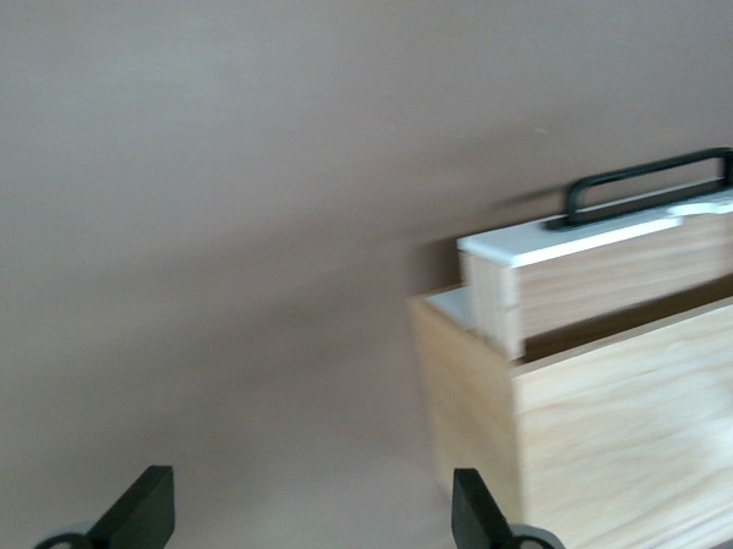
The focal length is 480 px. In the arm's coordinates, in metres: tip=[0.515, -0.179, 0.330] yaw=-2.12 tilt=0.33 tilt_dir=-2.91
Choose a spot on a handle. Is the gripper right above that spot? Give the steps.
Handle: pixel (574, 219)
Going straight down, the gripper lands at: (255, 259)
Offset right in the picture ~ 0.253 m
Offset up in the picture ~ 0.047 m
Picture right, in the arm's axes = (cos(yaw), sin(yaw)) = (cos(-2.12), sin(-2.12)) = (-0.522, -0.853)
Picture up, in the arm's axes = (-sin(yaw), cos(yaw)) = (0.853, -0.522)
Move = offset right * picture right + offset up * picture up = 0.253 * (-0.522, -0.853) + 0.047 * (0.853, -0.522) = (-0.092, -0.240) m
Goal = tip + move = (0.515, -0.179) + (-0.092, -0.240) = (0.423, -0.419) m
Length of the move = sqrt((-0.092)**2 + (-0.240)**2) = 0.257 m
Lined up (within 0.02 m)? 0.257 >= 0.02, so no
